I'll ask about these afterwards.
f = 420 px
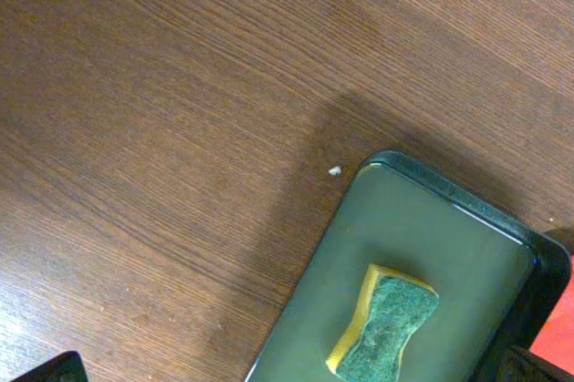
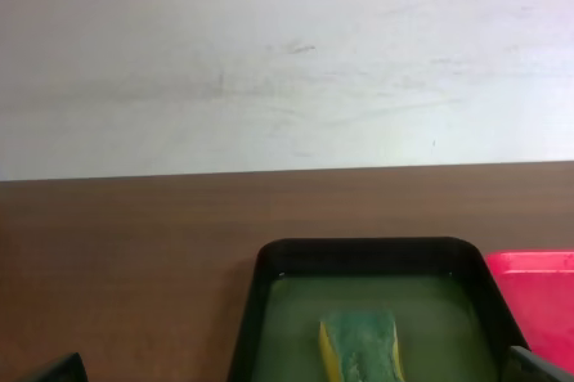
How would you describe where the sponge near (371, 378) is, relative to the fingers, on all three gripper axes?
You'd move 0.048 m to the right, 0.131 m down and 0.123 m forward.
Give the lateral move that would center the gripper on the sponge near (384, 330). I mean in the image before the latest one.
Estimate: 0.069 m to the right.
